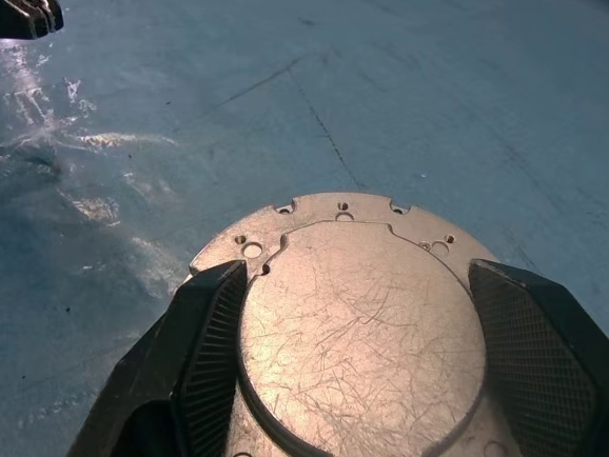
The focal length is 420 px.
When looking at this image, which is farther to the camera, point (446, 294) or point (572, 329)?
point (446, 294)

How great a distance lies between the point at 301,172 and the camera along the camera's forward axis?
0.170 m

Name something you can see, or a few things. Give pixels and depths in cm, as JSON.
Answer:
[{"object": "scratched grey lid", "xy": [361, 339], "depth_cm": 9.1}]

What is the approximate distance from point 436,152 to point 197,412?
0.505ft

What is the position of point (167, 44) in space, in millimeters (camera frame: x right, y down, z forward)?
(-73, -98, 220)

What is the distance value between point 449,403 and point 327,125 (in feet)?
0.446

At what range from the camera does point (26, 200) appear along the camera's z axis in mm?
149

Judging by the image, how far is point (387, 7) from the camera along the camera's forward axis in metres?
0.265

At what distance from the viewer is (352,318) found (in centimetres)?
9.4

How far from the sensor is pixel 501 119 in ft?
0.670

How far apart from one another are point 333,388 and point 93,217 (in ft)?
0.352

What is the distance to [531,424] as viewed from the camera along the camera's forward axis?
75 mm

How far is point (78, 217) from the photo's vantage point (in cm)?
14.5

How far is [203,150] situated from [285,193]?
0.131 feet

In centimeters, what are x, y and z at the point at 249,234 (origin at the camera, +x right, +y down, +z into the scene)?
(-1.5, 0.2, 11.5)

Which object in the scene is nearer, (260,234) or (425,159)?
(260,234)

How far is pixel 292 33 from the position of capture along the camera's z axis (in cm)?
23.5

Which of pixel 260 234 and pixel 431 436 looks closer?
pixel 431 436
